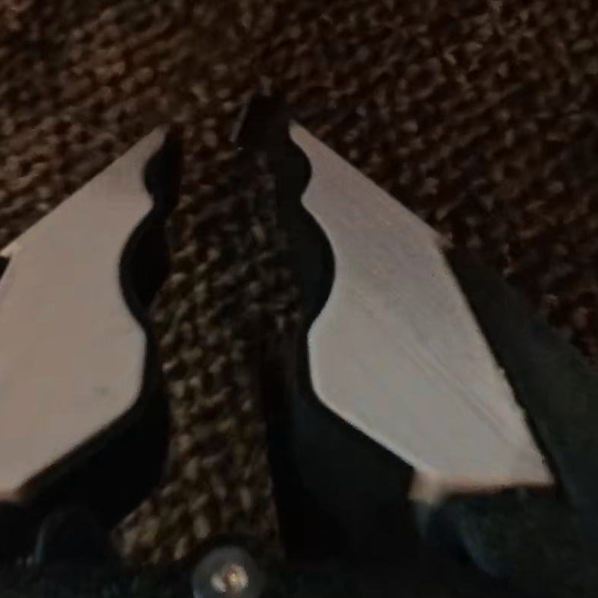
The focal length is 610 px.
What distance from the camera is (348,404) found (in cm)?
7.5

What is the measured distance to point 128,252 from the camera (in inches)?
3.61

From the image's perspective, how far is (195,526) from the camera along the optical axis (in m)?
0.155

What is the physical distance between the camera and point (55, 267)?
0.088 m

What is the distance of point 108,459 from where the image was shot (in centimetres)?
7.0

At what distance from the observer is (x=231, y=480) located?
156 millimetres
